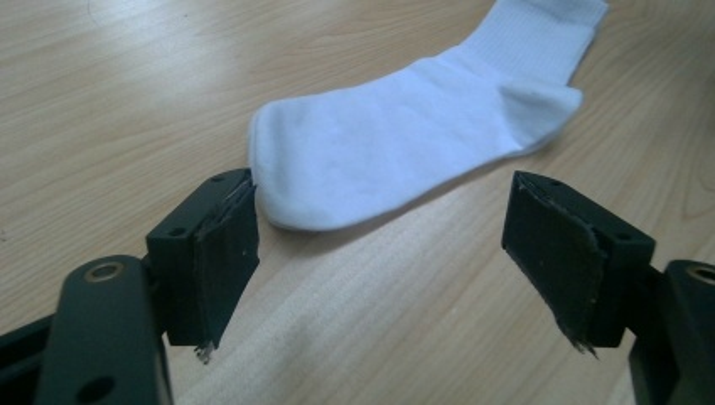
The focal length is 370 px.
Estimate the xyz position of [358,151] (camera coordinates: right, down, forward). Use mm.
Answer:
(0, -27, 193)

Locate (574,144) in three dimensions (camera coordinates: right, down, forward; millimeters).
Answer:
(127, -34, 214)

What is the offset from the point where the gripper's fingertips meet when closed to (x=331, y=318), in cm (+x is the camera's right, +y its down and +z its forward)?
(-2.1, 4.7, 4.3)

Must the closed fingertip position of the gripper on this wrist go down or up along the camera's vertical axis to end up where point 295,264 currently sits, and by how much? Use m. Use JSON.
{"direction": "down", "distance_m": 0.026}

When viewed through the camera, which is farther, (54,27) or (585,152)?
(54,27)

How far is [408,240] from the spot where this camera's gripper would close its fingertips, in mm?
67

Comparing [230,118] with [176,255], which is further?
[230,118]

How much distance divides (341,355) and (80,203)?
144 mm

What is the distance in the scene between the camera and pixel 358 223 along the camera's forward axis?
0.18 meters

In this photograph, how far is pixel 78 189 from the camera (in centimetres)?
17.9

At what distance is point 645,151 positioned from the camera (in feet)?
0.70

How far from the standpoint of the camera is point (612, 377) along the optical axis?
0.15 meters

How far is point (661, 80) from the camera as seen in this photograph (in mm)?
251

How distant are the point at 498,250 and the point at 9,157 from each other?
25.0 cm

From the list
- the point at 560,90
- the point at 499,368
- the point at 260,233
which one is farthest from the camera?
the point at 560,90

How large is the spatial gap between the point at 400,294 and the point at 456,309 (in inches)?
0.98

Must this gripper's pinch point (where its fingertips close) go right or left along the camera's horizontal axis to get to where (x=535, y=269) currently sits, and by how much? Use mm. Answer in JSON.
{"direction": "right", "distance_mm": 36}

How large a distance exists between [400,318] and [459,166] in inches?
3.34

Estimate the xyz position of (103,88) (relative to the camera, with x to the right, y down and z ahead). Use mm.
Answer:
(-151, -68, 216)

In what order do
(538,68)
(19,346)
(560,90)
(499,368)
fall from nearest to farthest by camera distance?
(19,346) → (499,368) → (560,90) → (538,68)

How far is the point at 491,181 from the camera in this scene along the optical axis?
7.73 inches

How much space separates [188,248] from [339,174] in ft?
0.38

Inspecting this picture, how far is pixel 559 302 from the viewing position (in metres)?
0.09

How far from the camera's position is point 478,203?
0.19m

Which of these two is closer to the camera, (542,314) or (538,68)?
(542,314)

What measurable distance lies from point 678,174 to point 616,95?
0.07 m

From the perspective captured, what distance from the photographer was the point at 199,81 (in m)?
0.22
